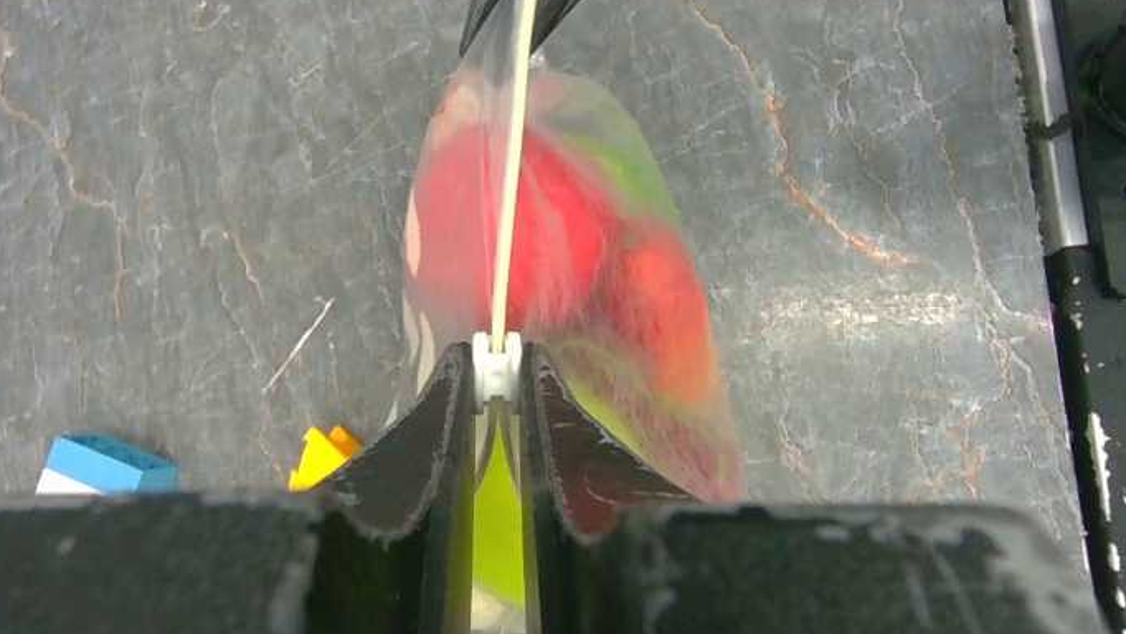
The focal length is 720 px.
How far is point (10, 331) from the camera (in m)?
0.47
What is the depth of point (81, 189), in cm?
47.7
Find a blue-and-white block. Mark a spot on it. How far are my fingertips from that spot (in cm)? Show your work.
Where the fingertips would meet: at (499, 360), depth ≈ 14.9 cm
Blue-and-white block: at (96, 466), depth ≈ 39.9 cm
Forward = object depth − fingertip depth = 39.9 − 14.9 = 25.0 cm
Right of the fingertips ≈ -23.0 cm
Down from the fingertips ≈ 9.1 cm
Distance = √(forward² + right² + down²) = √(25.0² + (-23.0)² + 9.1²) = 35.2 cm
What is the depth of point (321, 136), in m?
0.44
